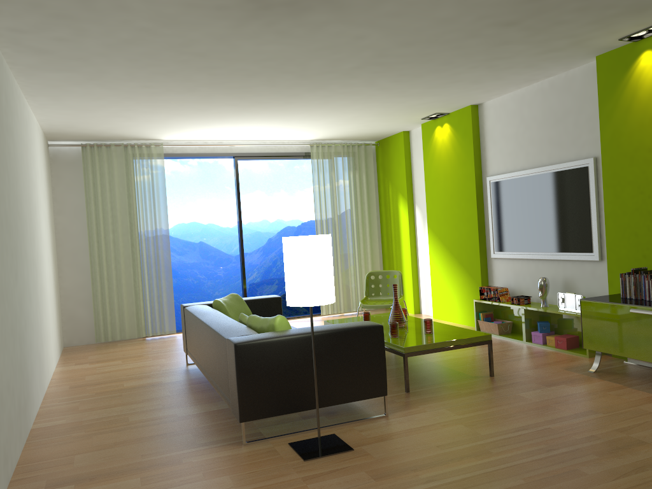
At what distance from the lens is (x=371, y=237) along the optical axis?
28.7ft

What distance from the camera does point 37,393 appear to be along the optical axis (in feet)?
14.7

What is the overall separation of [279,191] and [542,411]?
11.4 meters

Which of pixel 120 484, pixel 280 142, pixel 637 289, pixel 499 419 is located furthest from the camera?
pixel 280 142

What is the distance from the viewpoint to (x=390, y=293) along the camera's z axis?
6732 mm

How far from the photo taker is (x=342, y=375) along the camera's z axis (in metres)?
3.63

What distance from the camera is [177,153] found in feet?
25.5

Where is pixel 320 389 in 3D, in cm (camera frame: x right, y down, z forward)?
(-3, 92, 357)

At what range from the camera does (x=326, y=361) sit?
11.8ft

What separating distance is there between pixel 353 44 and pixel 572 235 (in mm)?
2826

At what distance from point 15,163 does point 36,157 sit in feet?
5.31

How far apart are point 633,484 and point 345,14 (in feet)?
10.0

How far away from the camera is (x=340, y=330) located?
3637 mm

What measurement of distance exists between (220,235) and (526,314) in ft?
31.9

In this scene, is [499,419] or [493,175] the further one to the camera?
[493,175]

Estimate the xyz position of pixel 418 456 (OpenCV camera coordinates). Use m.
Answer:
(0.50, 1.16, 3.08)

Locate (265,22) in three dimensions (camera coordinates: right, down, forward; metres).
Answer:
(-0.39, -1.44, 3.65)

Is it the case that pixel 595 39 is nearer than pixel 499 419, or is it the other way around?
pixel 499 419

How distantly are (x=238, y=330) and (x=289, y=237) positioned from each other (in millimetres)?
1001

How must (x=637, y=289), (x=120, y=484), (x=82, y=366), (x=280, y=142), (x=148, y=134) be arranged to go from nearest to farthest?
(x=120, y=484) < (x=637, y=289) < (x=82, y=366) < (x=148, y=134) < (x=280, y=142)

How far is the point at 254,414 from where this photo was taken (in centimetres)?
342

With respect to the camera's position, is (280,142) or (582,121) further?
(280,142)

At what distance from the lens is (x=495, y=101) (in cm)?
634
